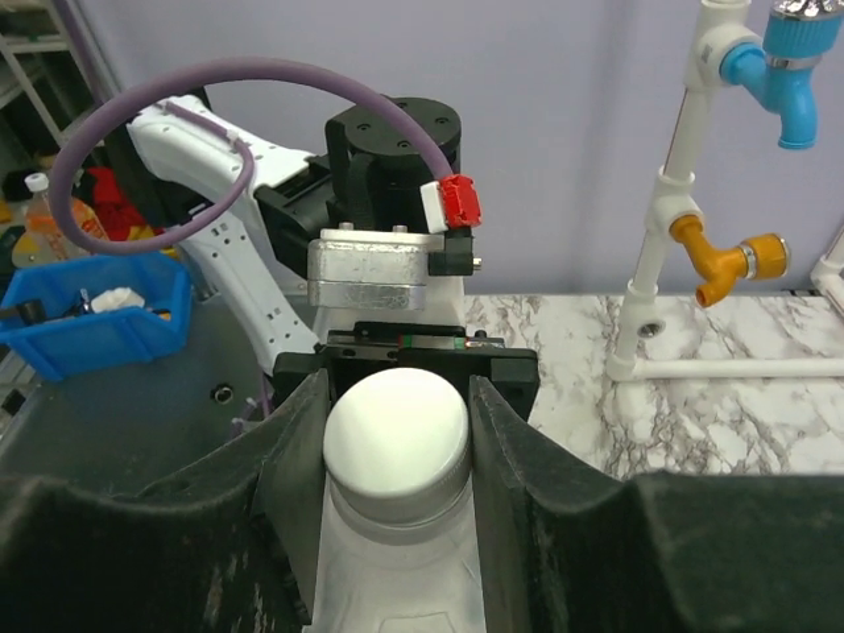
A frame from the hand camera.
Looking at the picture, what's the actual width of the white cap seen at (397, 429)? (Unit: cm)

~3.5 cm

